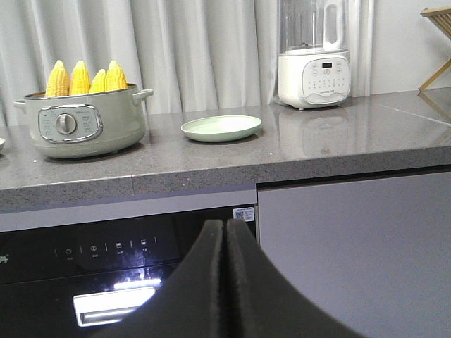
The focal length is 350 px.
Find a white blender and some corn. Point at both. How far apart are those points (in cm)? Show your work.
White blender: pixel (313, 57), depth ≈ 103.7 cm
Corn: pixel (84, 77), depth ≈ 86.6 cm
Offset in the image plane ≈ 61.5 cm
Depth offset = 103.7 − 86.6 = 17.1 cm
Distance = √(offset in the image plane² + depth offset²) = √(61.5² + 17.1²) = 63.8 cm
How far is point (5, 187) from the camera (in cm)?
62.9
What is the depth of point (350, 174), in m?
0.671
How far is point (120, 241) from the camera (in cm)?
68.7
